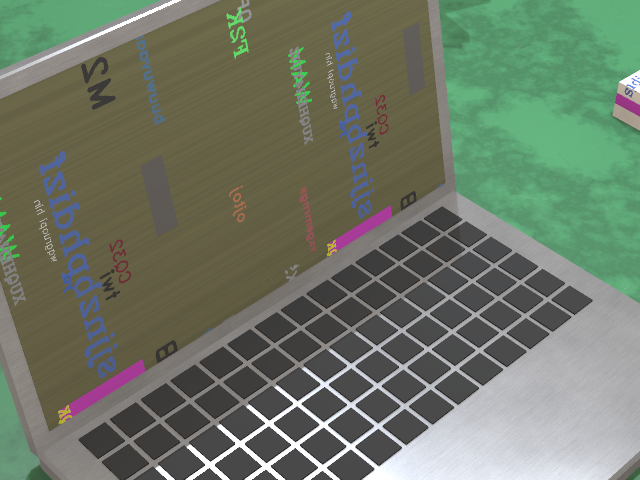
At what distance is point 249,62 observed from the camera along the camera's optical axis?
2.035 ft

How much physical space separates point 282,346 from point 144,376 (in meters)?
0.074

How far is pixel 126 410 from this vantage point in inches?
24.63

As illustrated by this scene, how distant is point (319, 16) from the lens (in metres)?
0.643

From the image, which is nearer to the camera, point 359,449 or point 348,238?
point 359,449

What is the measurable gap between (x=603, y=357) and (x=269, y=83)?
0.224 m

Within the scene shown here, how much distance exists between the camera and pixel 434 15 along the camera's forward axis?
27.70 inches

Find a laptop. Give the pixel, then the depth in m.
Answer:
(285, 264), 0.682 m

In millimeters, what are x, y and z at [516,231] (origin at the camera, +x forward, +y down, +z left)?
(736, -5, -115)

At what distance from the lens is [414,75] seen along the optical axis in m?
0.707

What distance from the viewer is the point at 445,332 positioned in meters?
0.670

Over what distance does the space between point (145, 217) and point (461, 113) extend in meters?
0.310

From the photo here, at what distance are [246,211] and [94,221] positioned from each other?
93 millimetres

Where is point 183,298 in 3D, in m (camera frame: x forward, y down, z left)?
(0.638, 0.030, 0.069)

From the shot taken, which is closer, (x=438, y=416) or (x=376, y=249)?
(x=438, y=416)

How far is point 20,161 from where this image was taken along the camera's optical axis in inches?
21.56

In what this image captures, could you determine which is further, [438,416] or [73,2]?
[73,2]

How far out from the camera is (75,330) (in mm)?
597
